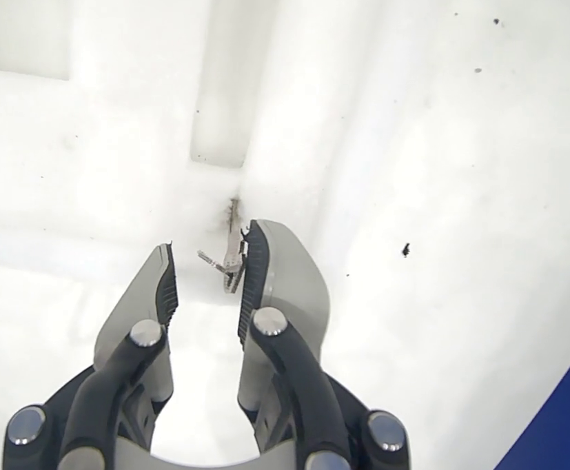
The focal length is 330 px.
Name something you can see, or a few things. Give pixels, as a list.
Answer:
- small metal key (230, 255)

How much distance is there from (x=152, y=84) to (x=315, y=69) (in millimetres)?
73

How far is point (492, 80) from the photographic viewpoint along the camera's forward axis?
0.168 meters

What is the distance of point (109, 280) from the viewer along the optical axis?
17.6cm

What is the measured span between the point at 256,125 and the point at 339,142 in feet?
0.135

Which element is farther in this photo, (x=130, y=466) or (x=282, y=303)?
(x=282, y=303)

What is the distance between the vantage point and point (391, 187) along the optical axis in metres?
0.182

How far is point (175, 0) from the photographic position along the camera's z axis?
0.419 feet

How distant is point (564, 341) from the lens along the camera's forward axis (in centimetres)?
24.5

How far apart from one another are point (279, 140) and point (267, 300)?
0.091 metres

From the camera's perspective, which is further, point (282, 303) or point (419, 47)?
point (419, 47)

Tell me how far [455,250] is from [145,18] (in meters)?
0.196

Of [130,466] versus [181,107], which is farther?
[181,107]

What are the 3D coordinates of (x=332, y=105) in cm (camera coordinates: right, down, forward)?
(2.1, -5.9, 15.8)

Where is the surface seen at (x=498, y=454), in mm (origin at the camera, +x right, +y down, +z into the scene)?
(184, 188, 295)

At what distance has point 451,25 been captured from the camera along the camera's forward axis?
15.5cm

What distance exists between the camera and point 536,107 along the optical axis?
0.176m

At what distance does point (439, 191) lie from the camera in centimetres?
18.7
